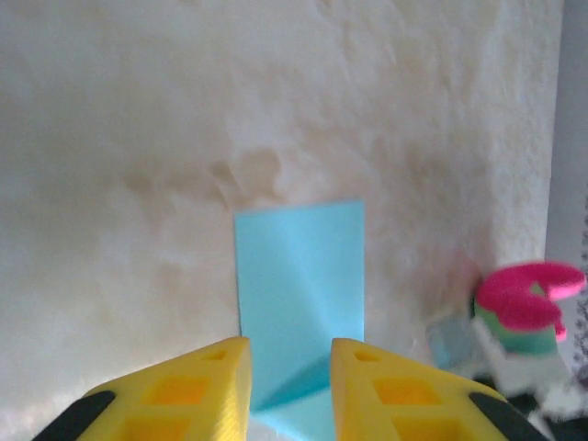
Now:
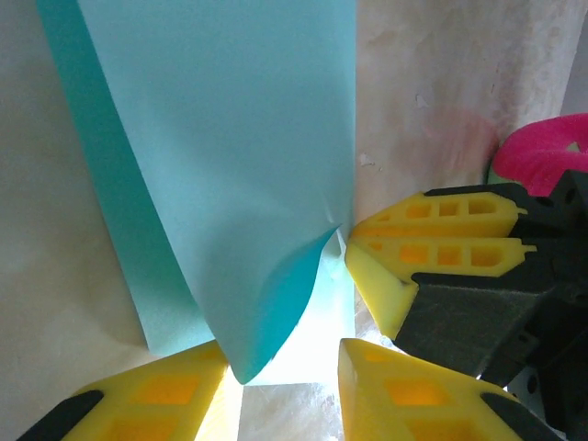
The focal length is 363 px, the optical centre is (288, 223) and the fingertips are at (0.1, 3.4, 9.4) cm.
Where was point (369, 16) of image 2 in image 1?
[373, 222]
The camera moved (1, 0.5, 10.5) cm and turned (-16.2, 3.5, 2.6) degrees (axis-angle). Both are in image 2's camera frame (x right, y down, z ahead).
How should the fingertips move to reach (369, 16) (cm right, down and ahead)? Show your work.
In image 1: (373, 222)
Lens distortion: small
Corrected for the turn = (373, 222) rotated by (16.2, -3.5, -2.6) degrees = (350, 114)
Disparity in y = 114 - 16 = 98 px
Pixels from centre = 114 - 223 = -109 px
Depth = (focal length · move down - pixels from centre · move ahead) / disparity = (363 · 0.5 - (-109) · 10.5) / 98 = (181.5 - (-1144.5)) / 98 = 1326 / 98 = 13.5 cm
Right of the camera = (x - centre x) · depth / focal length = (369 - 288) · 13.5 / 363 = 3.0 cm
Down from the camera = (y - centre y) · depth / focal length = (16 - 223) · 13.5 / 363 = -7.7 cm
Offset = (right, down, depth) - fingertips = (3.0, -7.7, 13.5) - (0.1, 3.4, 9.4) = (2.9, -11.1, 4.1) cm
If I closed now, would that point be between the fingertips? no
